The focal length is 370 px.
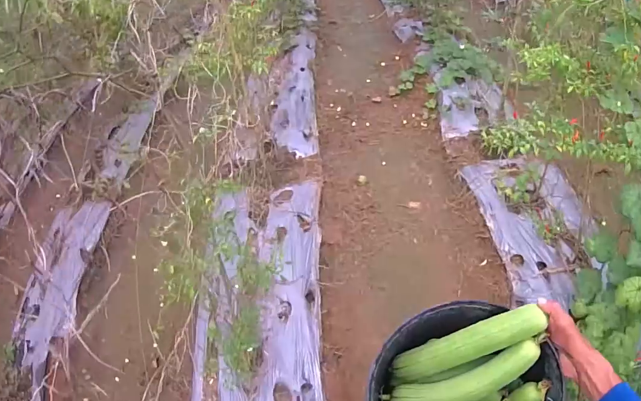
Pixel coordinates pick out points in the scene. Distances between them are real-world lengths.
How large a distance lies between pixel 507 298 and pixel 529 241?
28.0cm

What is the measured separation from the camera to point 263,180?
1995 millimetres

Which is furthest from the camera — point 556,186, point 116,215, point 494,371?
point 116,215

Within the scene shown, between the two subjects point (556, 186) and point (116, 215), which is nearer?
point (556, 186)

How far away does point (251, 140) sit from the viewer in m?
2.111

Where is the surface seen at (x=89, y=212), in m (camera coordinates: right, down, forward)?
(-1.571, 0.111, 2.165)

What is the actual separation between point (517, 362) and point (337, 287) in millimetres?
1202

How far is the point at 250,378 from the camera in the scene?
1.310 meters

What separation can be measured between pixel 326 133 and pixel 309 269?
1127mm

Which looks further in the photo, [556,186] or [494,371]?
[556,186]

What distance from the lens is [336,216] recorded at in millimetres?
1948

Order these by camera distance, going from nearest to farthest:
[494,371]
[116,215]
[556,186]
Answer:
[494,371], [556,186], [116,215]

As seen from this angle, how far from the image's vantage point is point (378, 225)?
1904 millimetres

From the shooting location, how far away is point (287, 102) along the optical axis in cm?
258.7

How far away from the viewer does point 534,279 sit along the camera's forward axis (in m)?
1.384

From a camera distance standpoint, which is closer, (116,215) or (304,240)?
(304,240)

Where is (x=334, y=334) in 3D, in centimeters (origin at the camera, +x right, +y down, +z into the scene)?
(4.9, 56.6, 150.4)

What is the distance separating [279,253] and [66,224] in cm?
161.8

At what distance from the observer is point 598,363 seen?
0.383 metres

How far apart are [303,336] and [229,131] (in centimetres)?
88.1

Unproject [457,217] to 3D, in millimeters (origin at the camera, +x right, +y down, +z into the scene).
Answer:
(695, 92, 1814)

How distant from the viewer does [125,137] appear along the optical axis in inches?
106.03

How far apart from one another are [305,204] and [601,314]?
1.448m
